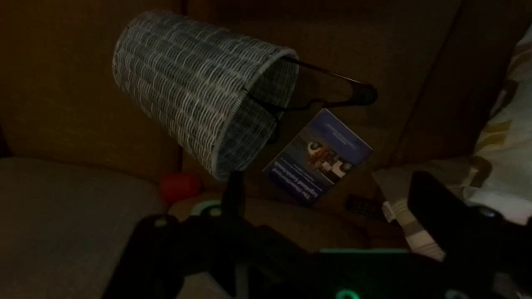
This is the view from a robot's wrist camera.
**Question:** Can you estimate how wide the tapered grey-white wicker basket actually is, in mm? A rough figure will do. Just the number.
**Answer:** 233

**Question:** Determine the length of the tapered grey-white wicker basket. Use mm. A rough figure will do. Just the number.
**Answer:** 345

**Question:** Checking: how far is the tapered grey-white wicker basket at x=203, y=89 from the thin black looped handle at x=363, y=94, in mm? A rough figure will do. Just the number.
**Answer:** 315

